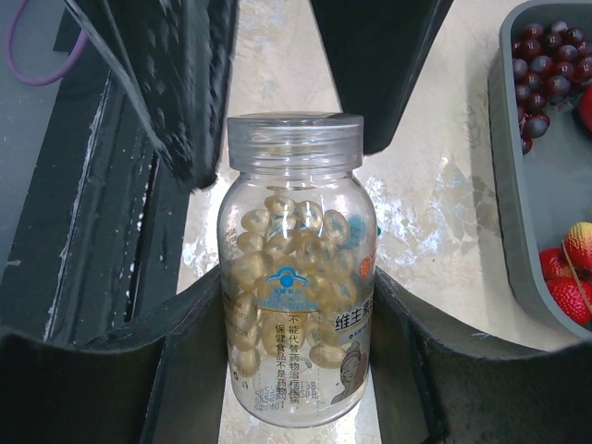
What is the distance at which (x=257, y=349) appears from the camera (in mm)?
105

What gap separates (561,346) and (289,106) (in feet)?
1.151

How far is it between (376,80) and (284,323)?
0.085m

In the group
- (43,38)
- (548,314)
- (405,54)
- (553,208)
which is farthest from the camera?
(43,38)

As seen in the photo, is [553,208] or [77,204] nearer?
[77,204]

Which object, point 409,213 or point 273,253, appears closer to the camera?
point 273,253

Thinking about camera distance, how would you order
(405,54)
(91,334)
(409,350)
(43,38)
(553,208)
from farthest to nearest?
(43,38)
(553,208)
(91,334)
(405,54)
(409,350)

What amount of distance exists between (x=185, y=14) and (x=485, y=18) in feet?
1.644

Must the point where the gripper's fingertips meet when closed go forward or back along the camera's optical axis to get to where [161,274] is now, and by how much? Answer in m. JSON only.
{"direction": "forward", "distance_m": 0.185}

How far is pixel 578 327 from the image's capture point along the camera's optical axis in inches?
10.62

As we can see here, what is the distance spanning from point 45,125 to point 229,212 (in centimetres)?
36.9

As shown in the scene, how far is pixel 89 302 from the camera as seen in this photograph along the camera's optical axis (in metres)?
0.316

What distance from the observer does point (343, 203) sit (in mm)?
100

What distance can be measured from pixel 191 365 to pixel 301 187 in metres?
0.051

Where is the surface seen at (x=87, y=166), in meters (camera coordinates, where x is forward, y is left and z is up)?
(0.354, 0.212, 0.060)

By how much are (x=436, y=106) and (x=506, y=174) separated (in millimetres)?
114

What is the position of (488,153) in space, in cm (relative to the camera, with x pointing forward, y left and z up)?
(38.4, -19.7, 7.9)

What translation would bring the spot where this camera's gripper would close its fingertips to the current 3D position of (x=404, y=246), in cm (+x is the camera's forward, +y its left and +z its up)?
(19.9, -9.8, 0.0)

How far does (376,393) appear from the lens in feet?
0.395

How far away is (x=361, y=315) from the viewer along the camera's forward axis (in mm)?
110

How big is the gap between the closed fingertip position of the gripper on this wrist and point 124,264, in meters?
0.243

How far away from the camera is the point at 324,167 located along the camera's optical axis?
9.5 cm

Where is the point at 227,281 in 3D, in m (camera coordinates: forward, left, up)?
(0.108, 0.023, -0.016)

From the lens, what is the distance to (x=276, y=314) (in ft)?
0.328

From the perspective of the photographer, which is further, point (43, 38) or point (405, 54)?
point (43, 38)

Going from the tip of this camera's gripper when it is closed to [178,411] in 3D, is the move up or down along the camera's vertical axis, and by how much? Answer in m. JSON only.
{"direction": "down", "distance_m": 0.021}

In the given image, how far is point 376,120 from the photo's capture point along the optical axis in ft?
0.415
